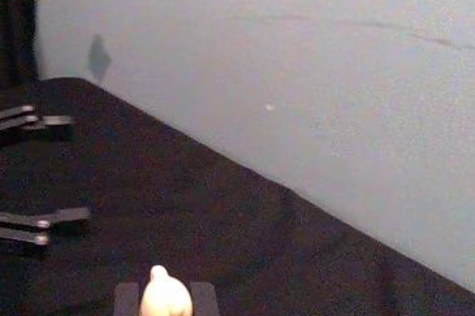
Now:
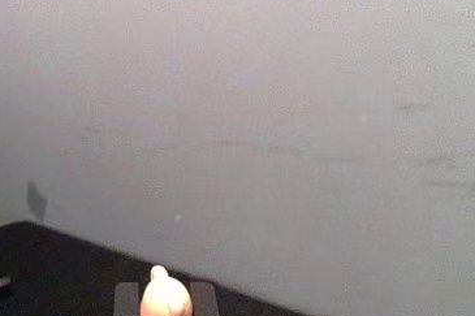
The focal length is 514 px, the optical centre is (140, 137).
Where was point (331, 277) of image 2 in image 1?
[461, 220]
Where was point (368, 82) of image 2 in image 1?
out of view
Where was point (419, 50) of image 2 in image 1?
out of view
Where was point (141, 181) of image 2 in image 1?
[237, 55]
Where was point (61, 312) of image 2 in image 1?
[109, 180]
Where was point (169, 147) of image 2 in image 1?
[291, 17]
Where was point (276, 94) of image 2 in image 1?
out of view
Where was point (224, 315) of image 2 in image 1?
[303, 229]
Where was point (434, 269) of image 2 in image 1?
out of view
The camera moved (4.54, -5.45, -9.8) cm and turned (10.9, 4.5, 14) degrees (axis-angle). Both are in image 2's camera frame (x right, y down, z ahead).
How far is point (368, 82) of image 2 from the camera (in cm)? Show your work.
In image 1: out of view, so can't triangulate
Depth by eye ≈ 38.3 cm
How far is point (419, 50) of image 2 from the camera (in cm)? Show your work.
In image 1: out of view, so can't triangulate
Depth by eye ≈ 34.9 cm
